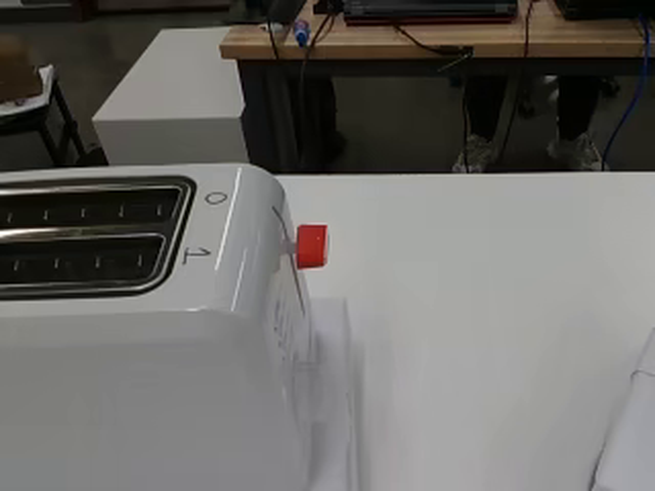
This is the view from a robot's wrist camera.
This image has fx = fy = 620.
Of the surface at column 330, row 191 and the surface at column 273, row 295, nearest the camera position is the surface at column 273, row 295.
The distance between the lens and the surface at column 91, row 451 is 36.6 centimeters.
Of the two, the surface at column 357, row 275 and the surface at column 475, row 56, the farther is the surface at column 475, row 56.
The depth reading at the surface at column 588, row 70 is 101.6 centimeters.
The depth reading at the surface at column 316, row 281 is 64.3 centimeters.
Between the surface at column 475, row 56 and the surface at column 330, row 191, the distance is 42.5 centimeters.
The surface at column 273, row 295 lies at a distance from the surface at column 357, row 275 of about 30.0 centimeters.
